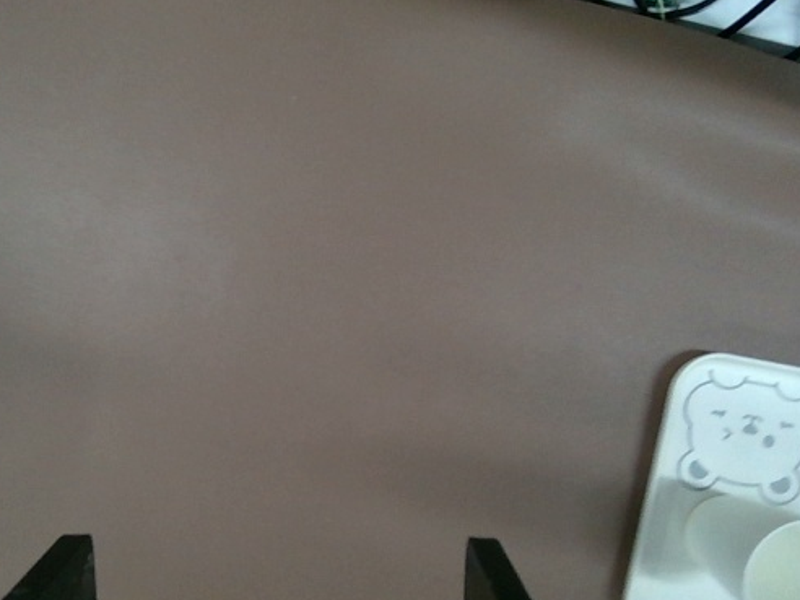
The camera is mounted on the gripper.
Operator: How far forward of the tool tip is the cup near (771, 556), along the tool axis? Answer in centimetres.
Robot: Roughly 21.1cm.
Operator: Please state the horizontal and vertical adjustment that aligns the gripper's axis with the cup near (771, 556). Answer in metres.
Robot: The gripper should go 0.287m to the right and 0.094m down.
